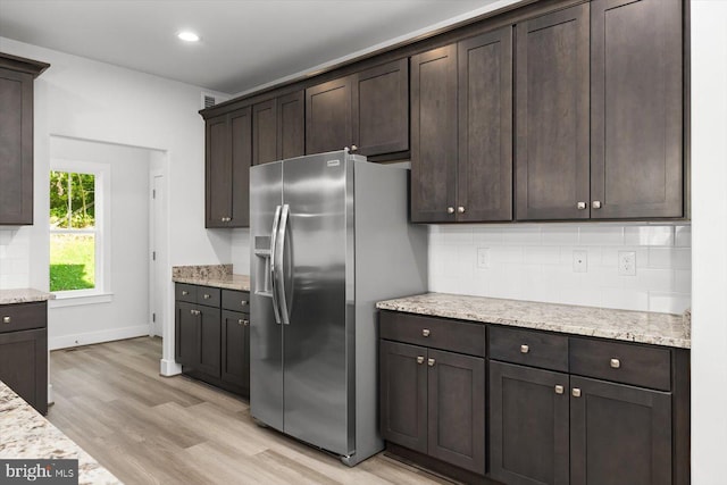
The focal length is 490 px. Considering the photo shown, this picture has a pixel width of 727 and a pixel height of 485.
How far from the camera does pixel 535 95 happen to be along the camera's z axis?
2576mm

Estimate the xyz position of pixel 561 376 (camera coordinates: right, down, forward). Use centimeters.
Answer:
(90, 61, 223)

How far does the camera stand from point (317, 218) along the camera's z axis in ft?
9.66

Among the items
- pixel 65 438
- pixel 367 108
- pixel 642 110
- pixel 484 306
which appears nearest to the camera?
pixel 65 438

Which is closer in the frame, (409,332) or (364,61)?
(409,332)

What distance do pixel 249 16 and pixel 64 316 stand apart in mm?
4300

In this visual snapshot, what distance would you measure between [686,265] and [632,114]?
32.0 inches

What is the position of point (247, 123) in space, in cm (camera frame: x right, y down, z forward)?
(-104, -106, 436)

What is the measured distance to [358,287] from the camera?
285cm

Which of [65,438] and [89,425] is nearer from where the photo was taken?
[65,438]

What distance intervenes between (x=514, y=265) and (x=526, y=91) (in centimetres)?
105

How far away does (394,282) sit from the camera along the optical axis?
311cm

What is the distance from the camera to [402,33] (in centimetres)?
361

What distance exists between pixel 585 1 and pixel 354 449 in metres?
2.67

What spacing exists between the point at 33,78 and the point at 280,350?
8.80 ft

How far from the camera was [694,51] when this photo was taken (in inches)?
74.9

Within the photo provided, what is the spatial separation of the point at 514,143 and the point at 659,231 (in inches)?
33.9

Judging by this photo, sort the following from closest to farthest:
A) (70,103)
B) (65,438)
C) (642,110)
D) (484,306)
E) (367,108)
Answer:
(65,438) < (642,110) < (484,306) < (367,108) < (70,103)

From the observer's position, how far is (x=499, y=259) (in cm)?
312

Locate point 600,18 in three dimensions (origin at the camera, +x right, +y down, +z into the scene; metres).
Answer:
(1.14, -1.08, 2.36)

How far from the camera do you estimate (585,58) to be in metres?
2.41

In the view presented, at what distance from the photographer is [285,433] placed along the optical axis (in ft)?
10.4

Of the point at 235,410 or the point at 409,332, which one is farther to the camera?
the point at 235,410
